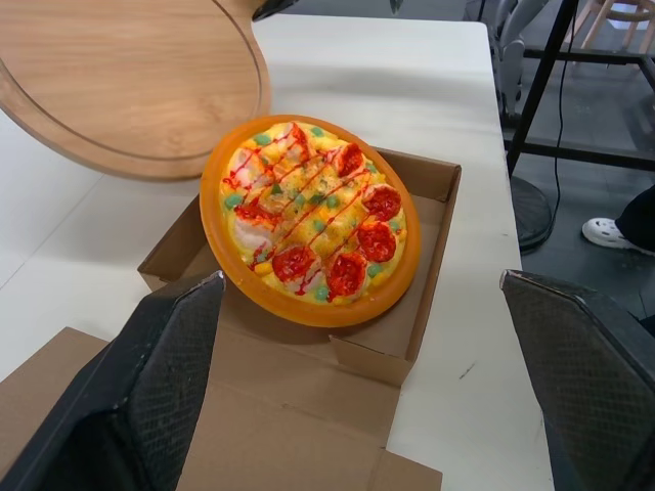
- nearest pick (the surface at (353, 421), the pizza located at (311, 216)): The surface at (353, 421)
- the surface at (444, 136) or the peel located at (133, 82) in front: The peel located at (133, 82)
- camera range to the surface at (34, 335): 27.8 cm
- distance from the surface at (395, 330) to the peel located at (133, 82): 25.2 cm
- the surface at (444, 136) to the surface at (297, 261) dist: 25.7 cm
